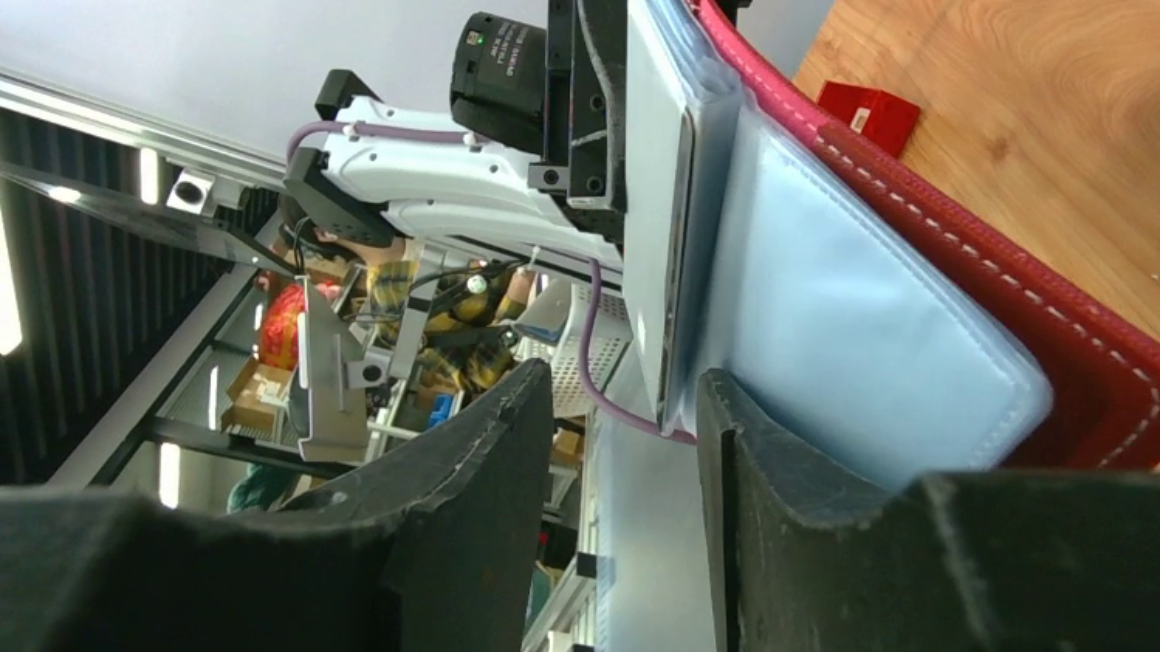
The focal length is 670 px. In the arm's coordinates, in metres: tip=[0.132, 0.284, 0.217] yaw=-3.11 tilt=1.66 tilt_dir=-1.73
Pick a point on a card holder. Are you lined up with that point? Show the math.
Card holder: pixel (1132, 397)
Spot straight below the gripper: (661, 386)
Gap right in the image ≈ 0.070 m
Gap up in the image ≈ -0.053 m
Image right, in the arm's axes = (cos(yaw), sin(yaw)) = (cos(-3.11), sin(-3.11)) = (-1.000, -0.032)
Image up, in the arm's axes = (-sin(yaw), cos(yaw)) = (0.032, -1.000)
Move = gap right · image right + gap up · image up = 0.070 · (-1.000, -0.032) + (-0.053) · (0.032, -1.000) = (-0.072, 0.051) m
Goal = tip + move = (0.132, 0.284) + (-0.072, 0.051) = (0.060, 0.335) m
Distance to move = √((-0.072)² + 0.051²) = 0.088 m
Lined up (within 0.02 m)? 0.088 ≥ 0.02, so no
